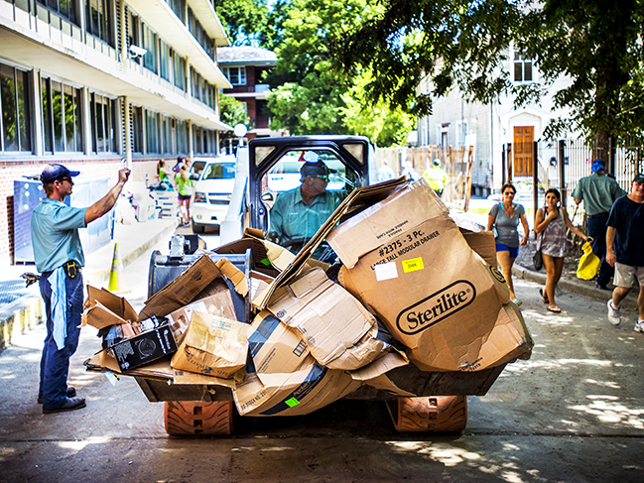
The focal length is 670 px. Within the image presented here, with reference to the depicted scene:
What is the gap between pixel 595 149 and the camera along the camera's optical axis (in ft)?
39.0

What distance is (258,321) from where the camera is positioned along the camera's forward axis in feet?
13.0

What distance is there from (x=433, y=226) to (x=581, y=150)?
419 inches

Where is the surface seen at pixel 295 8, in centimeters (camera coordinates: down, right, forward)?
(-1392, -160, 4014)

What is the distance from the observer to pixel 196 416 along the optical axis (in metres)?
4.76

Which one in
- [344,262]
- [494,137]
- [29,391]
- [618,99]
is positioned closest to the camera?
[344,262]

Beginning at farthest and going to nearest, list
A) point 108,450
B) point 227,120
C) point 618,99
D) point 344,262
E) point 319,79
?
point 227,120 → point 319,79 → point 618,99 → point 108,450 → point 344,262

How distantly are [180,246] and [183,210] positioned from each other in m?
16.6

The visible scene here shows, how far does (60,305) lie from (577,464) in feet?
13.0

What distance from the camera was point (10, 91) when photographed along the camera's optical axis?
13790mm

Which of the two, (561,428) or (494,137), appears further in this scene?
(494,137)

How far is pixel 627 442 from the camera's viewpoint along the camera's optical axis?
4682mm

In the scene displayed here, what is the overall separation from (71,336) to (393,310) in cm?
298

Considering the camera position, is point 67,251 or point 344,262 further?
point 67,251

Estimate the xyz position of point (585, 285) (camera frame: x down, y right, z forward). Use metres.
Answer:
(0.68, 4.09, 10.33)

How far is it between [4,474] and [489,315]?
316 cm

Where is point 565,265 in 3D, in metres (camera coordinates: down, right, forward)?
(0.44, 4.45, 12.19)

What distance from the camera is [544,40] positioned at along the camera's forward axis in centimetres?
1135

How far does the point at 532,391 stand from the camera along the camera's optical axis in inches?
230

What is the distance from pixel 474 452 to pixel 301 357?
1582 mm

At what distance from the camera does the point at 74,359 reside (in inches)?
273

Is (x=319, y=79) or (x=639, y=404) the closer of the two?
(x=639, y=404)

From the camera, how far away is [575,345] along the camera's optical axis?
23.8ft
